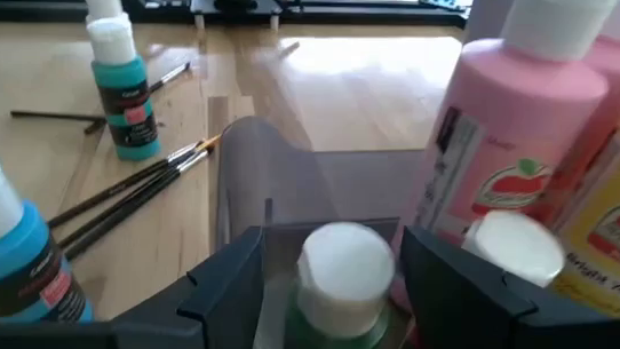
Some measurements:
Input: Work out which of the point at <434, 188> and the white cap at <339, 292> is closer to the camera.
Output: white cap at <339, 292>
Input: Work out which of the point at <231, 63> and the point at <511, 195> is closer to the camera.
Output: point at <511, 195>
Input: Work out which of the point at <591, 10> and the point at <448, 151> is closer to the camera.
Output: point at <591, 10>
Input: Work out which of the point at <209, 246> and the point at <408, 111> is closer to the camera.
Output: point at <209, 246>
